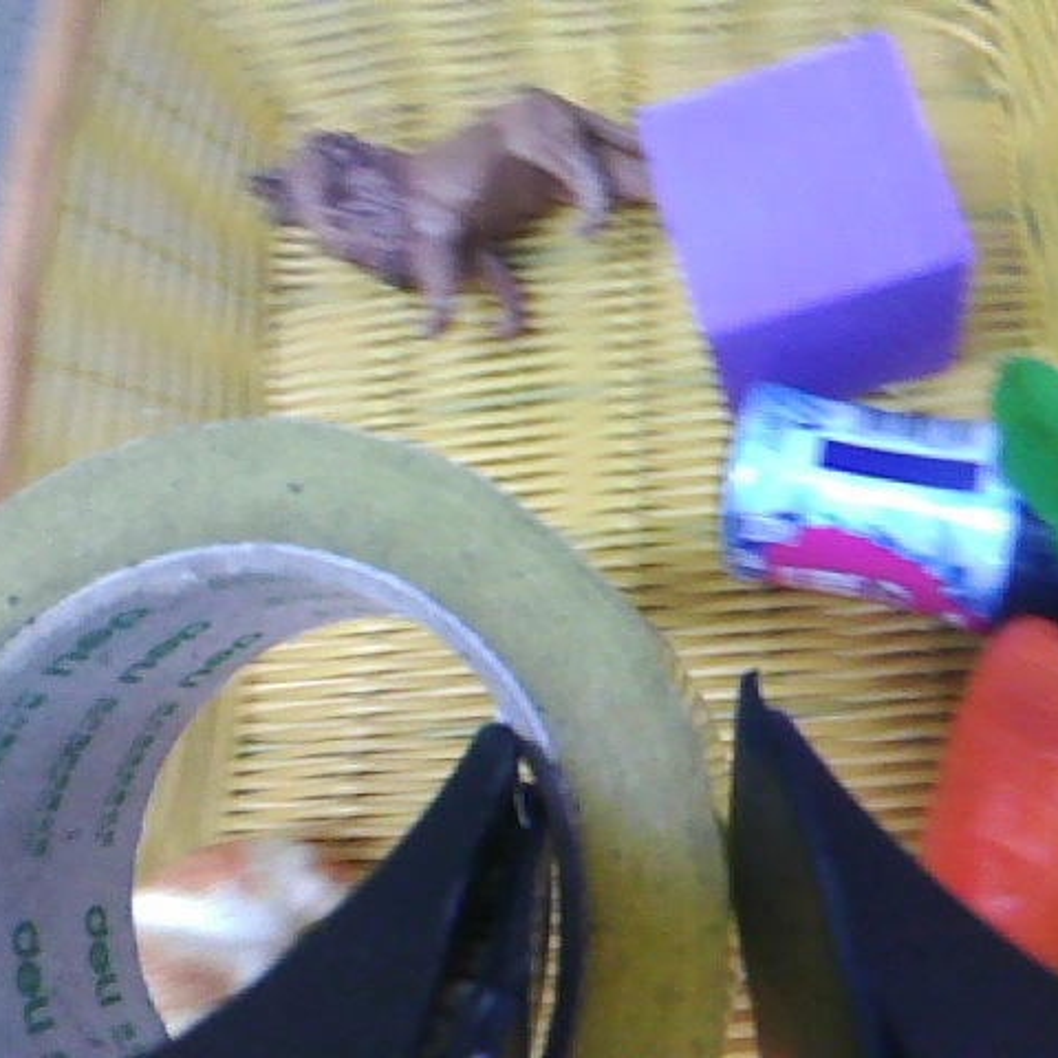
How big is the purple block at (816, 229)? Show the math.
Physical span ≈ 8.0 cm
Edge pixels: (762, 70), (871, 387)
Span in pixels = √((871 − 762)² + (387 − 70)²) = 335 px
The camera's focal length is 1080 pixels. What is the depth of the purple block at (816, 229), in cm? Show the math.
Depth = focal length × physical span / span in pixels = 1080 × 8.0 / 335 = 25.8 cm
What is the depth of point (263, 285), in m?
0.32
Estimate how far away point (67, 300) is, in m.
0.28
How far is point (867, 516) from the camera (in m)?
0.23
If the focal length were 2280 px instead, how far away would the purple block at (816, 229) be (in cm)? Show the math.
Depth = focal length × physical span / span in pixels = 2280 × 8.0 / 335 = 54.4 cm
